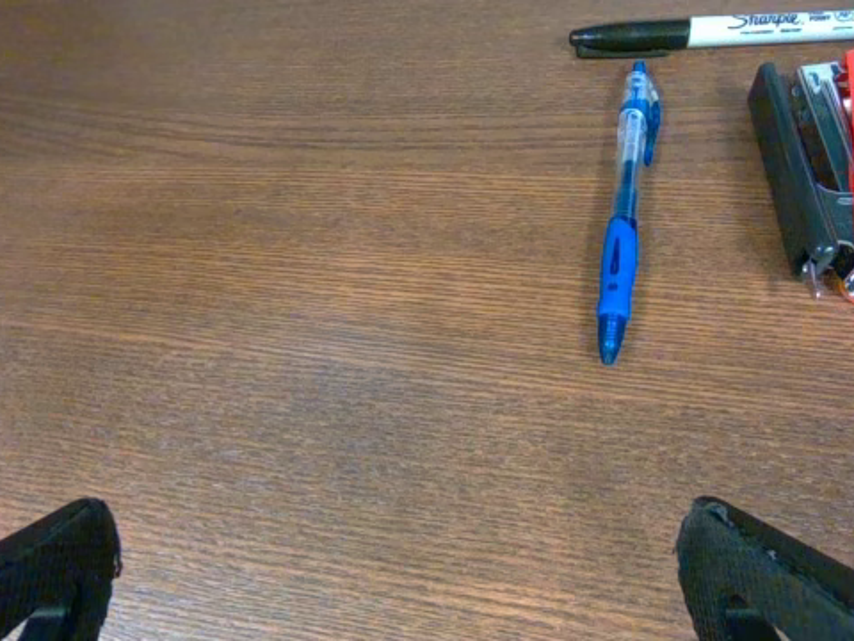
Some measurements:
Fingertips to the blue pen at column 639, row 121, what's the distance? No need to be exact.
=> 20 cm
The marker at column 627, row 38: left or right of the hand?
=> right
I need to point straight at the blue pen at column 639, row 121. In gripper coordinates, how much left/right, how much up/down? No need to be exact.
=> right 9 cm, up 4 cm
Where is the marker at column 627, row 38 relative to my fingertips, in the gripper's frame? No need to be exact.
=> right 10 cm, up 7 cm, forward 22 cm
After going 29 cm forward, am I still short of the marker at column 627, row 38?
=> no
